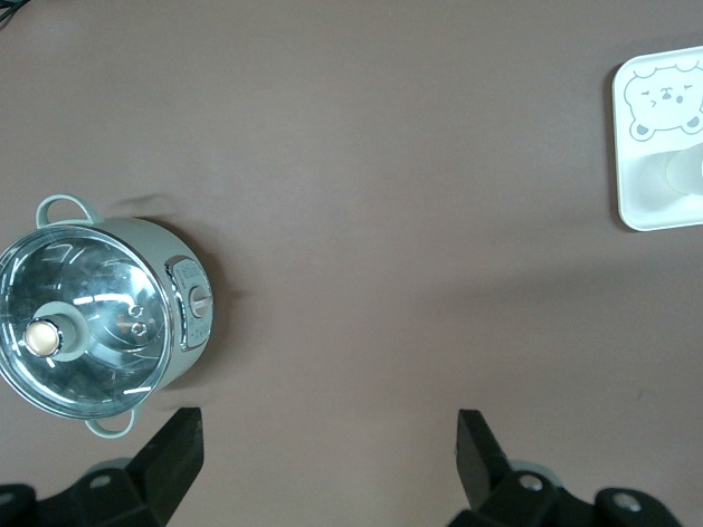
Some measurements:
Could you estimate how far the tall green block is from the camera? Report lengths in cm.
There isn't a tall green block in this view.
